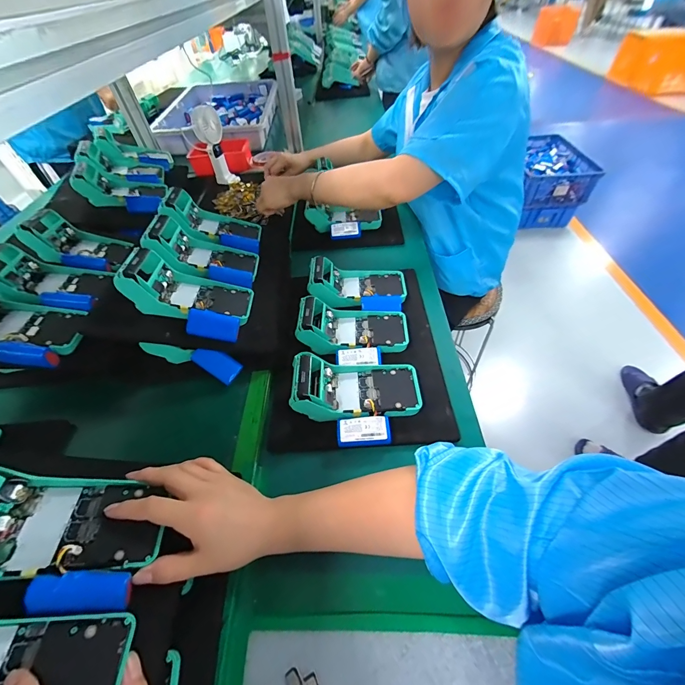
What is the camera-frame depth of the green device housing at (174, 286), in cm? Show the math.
Edges: (117, 271), (246, 321)
Real size across the line of sight ≈ 20.3 cm
Size in pixels = sqrt((246 - 117)^2 + (321 - 271)^2) = 138 px
Focal length ≈ 320 px
Distance from the camera = focal length * real size / size in pixels = 320 * 20.3 / 138 = 47.1 cm
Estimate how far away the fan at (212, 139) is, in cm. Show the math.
Edges: (200, 105), (226, 185)
Real size across the line of sight ≈ 22.1 cm
Size in pixels = sqrt((226 - 200)^2 + (185 - 105)^2) = 84 px
Distance from the camera = focal length * real size / size in pixels = 320 * 22.1 / 84 = 84.2 cm
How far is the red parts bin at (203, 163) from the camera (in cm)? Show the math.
Edges: (187, 159), (252, 154)
Real size across the line of sight ≈ 19.0 cm
Size in pixels = sqrt((252 - 187)^2 + (159 - 154)^2) = 65 px
Distance from the camera = focal length * real size / size in pixels = 320 * 19.0 / 65 = 93.5 cm
